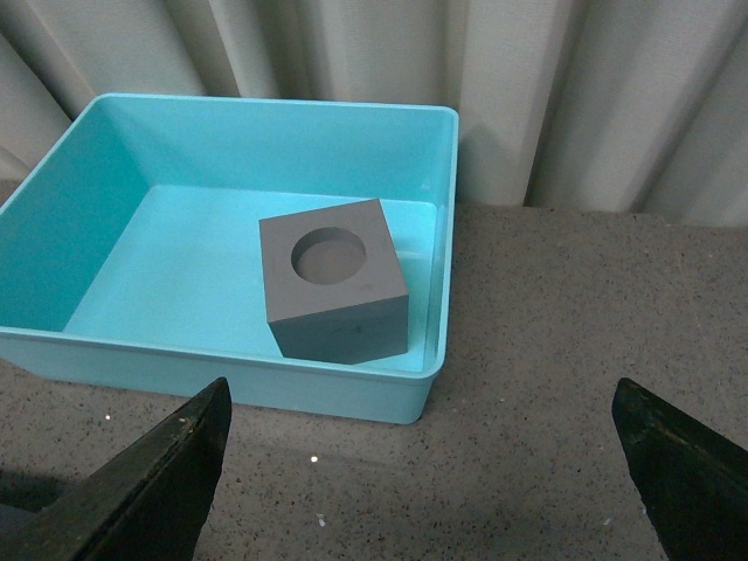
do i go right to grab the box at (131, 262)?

No.

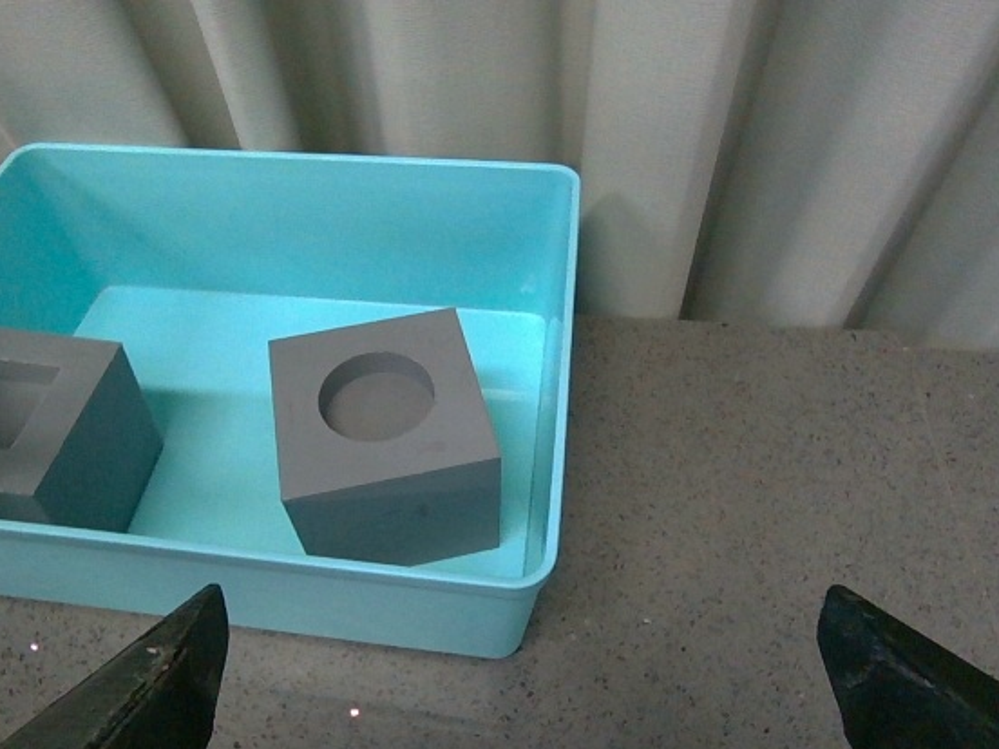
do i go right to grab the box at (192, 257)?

No.

